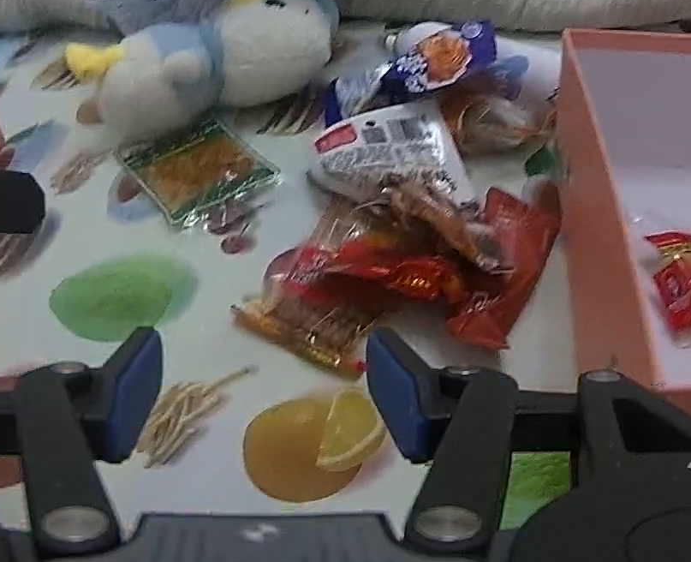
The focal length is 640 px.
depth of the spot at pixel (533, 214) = 439 millimetres
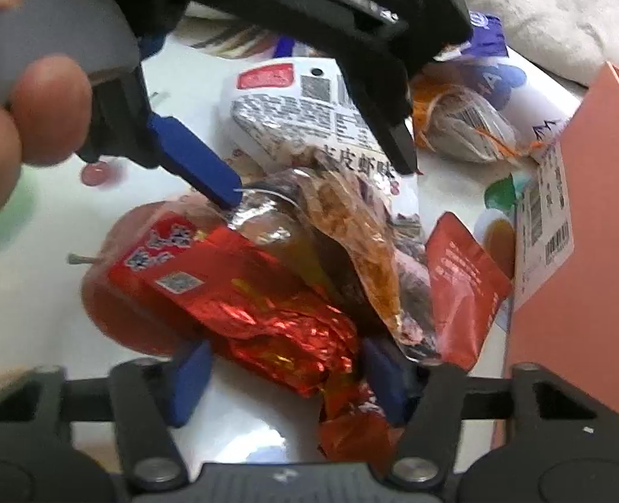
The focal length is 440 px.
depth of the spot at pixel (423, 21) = 103 millimetres
